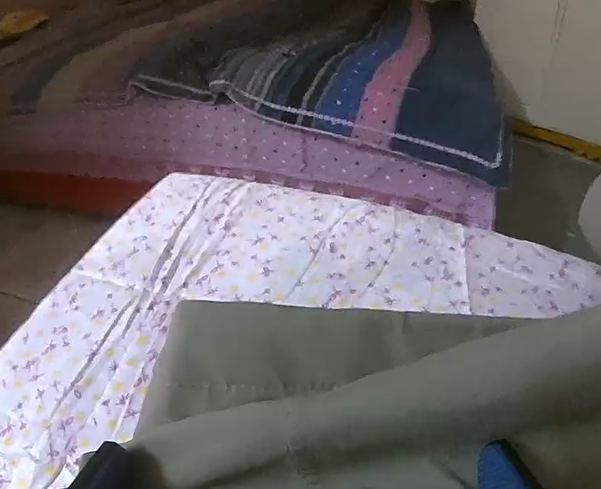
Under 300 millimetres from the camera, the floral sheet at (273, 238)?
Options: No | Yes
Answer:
Yes
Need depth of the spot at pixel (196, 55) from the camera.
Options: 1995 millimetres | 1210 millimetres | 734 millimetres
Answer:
1210 millimetres
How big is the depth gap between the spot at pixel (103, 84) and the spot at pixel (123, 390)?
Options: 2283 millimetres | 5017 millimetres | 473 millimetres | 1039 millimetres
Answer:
1039 millimetres
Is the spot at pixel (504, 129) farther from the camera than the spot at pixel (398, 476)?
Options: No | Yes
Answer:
Yes
